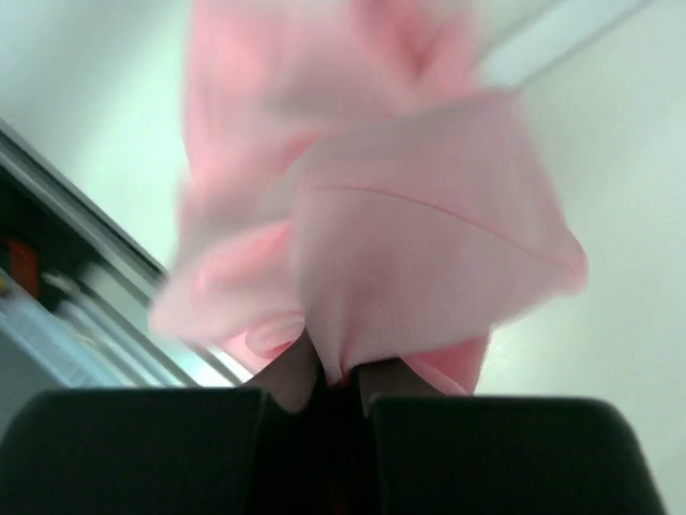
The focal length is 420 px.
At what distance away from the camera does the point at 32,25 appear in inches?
15.66

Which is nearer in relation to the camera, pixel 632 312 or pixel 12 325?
pixel 632 312

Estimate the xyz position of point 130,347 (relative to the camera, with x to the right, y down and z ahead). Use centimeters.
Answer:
(-20.4, 8.1, 38.9)

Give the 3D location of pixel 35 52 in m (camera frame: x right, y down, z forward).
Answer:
(-0.299, -0.200, 0.398)

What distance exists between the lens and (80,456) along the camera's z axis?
3.1 centimetres

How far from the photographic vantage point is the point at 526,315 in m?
0.327

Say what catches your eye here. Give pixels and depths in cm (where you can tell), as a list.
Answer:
- white table (611, 279): 31.6 cm
- pink t-shirt (418, 258)

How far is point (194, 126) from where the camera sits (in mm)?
361

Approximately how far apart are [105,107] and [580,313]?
1.475 ft

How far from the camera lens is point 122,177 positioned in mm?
385

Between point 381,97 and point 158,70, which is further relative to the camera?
point 158,70

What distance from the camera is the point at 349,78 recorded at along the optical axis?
30.5 centimetres

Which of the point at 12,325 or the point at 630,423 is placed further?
the point at 12,325

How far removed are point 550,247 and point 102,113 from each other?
407 mm

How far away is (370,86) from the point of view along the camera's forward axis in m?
0.304

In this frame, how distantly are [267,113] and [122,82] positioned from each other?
6.42 inches

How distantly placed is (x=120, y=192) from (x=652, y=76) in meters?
0.450

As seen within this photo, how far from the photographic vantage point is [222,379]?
1.224ft
